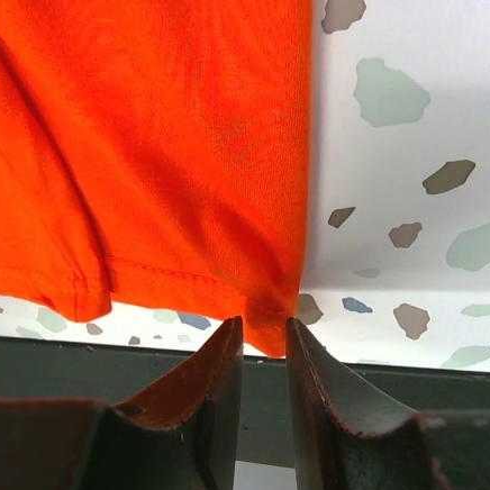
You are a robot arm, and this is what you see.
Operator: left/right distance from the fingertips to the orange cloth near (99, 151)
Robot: 1.9 inches to the left, more or less.
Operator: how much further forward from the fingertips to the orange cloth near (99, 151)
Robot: Approx. 1.1 inches.
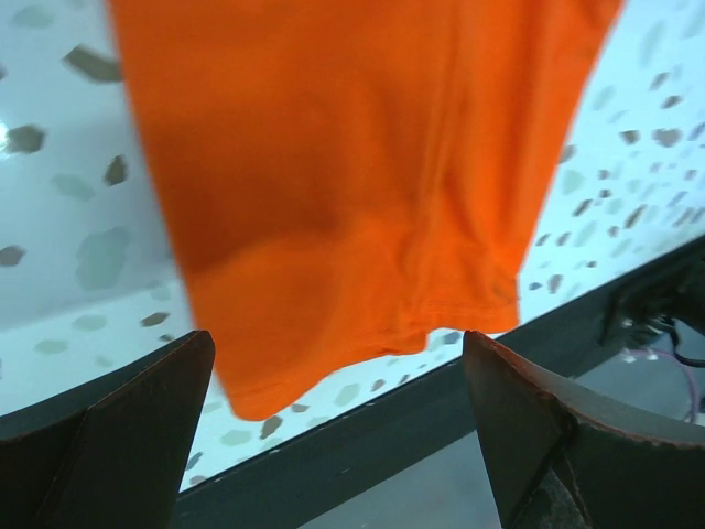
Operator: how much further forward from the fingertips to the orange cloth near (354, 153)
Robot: Approx. 2.3 inches.
